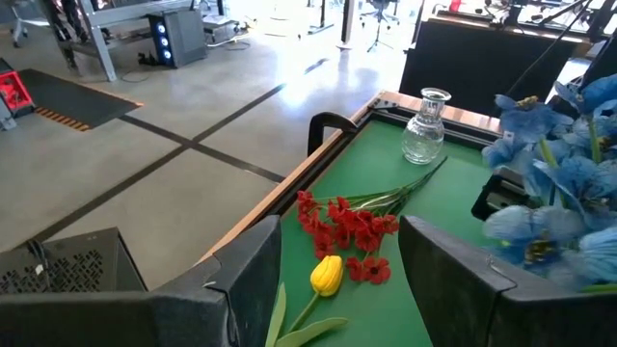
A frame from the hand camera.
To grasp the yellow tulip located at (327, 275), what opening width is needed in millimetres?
39
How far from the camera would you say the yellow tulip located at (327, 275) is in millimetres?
370
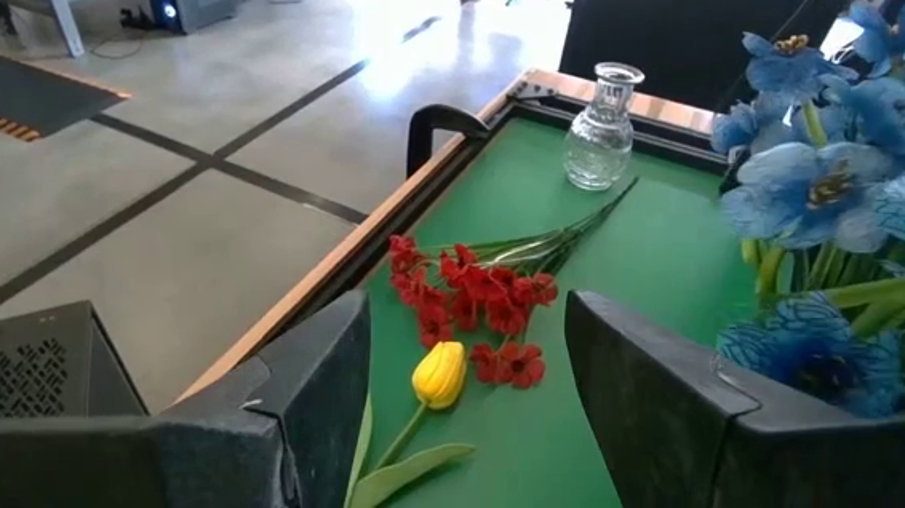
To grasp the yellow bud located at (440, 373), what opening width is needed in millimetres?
40
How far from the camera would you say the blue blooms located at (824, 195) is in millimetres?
116
